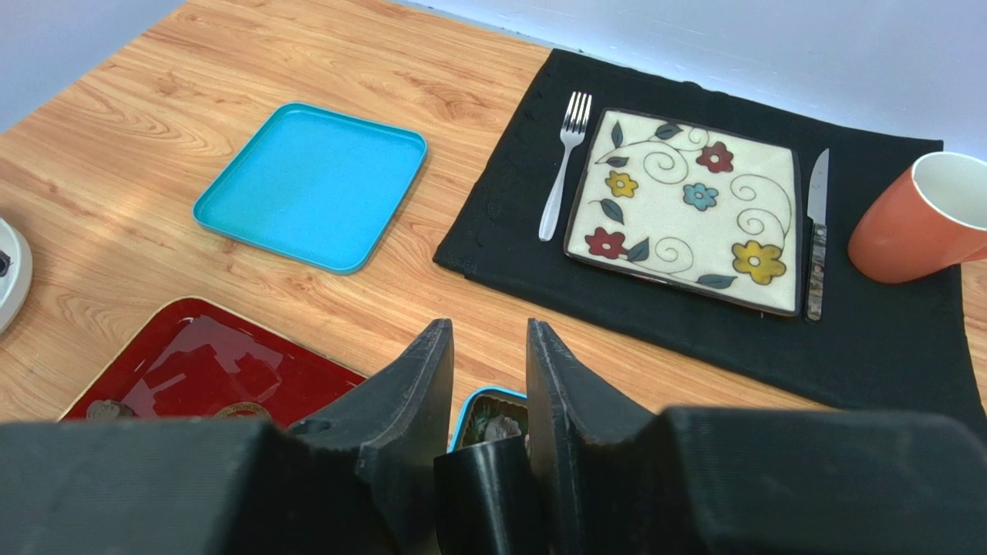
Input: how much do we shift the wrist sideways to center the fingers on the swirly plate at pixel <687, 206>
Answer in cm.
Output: Right: 19.9 cm.
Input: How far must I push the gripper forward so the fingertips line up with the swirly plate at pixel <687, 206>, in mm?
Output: ~285 mm.
